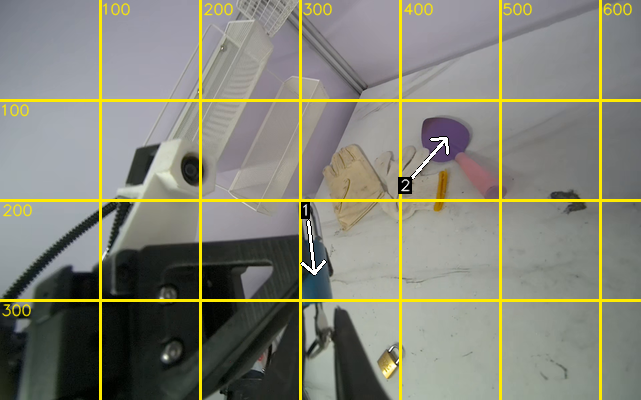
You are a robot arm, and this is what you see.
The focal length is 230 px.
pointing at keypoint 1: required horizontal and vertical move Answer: right: 0.0 cm; up: 1.6 cm
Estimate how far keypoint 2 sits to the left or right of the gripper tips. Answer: right: 23.8 cm
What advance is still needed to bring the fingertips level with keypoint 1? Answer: 1.0 cm
